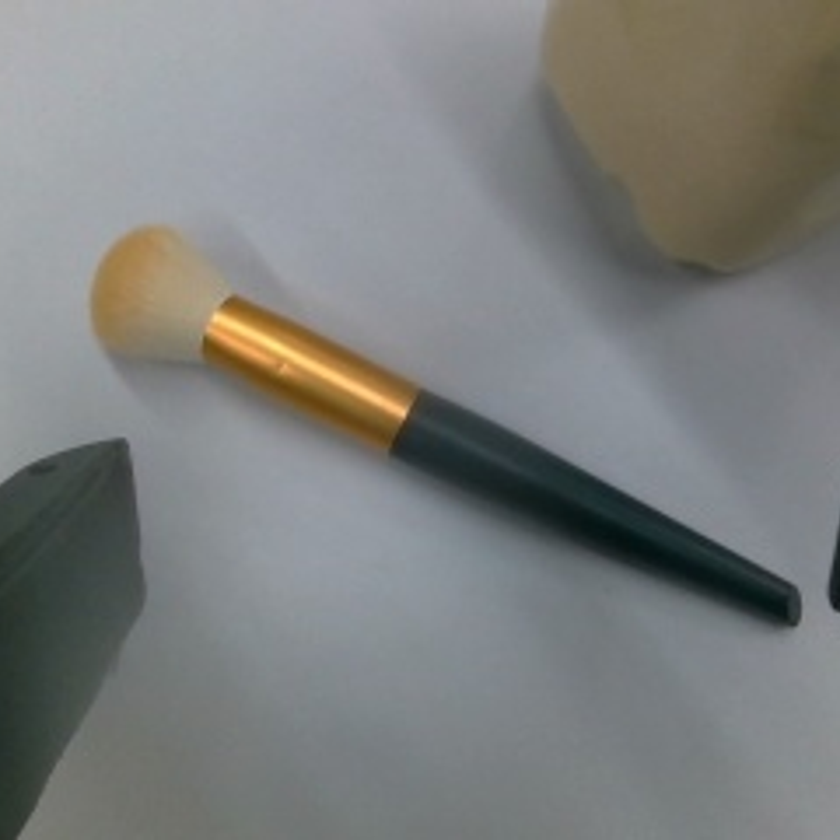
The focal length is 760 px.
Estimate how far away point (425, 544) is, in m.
0.172
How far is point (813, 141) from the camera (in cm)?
12.6
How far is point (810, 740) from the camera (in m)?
0.165
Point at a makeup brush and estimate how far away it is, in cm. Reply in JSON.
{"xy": [169, 316], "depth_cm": 16.0}
